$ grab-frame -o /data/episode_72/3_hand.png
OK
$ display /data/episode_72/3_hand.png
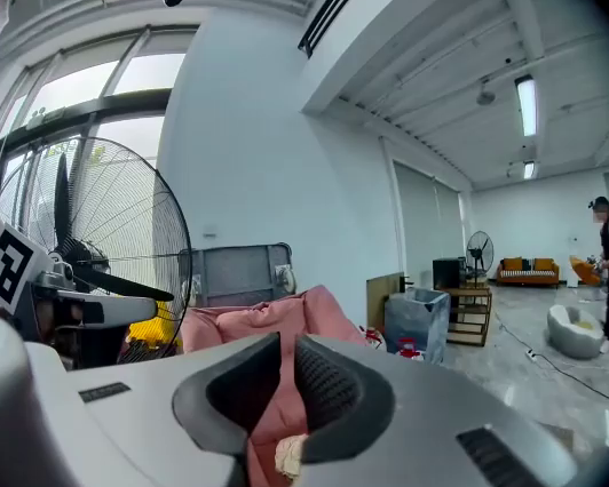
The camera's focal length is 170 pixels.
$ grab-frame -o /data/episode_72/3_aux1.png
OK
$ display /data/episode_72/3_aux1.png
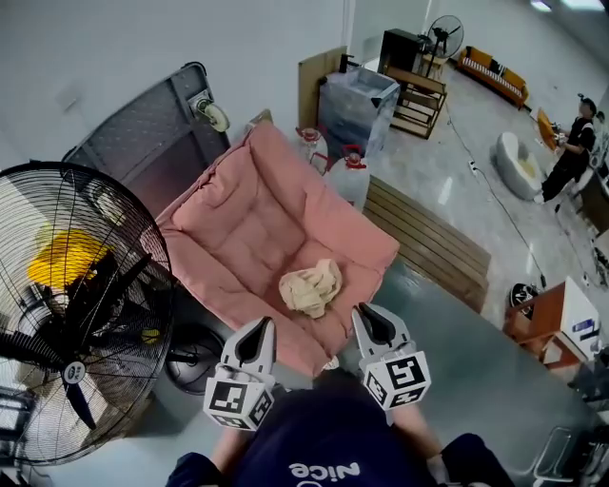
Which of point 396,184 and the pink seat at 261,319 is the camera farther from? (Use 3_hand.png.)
Point 396,184 lies farther out.
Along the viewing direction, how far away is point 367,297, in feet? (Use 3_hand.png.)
It's about 5.5ft away.
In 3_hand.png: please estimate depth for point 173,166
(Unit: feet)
It's about 3.1ft away.
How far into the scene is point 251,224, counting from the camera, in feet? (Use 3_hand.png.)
The camera is 3.9ft from point 251,224.
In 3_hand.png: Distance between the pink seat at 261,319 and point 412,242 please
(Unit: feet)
Around 8.5ft, point to point.
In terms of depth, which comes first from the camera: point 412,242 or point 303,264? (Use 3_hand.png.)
Closer: point 303,264
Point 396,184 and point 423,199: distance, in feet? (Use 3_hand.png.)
Looks like 3.8ft.
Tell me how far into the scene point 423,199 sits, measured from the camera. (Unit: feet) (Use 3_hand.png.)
Around 9.1ft.
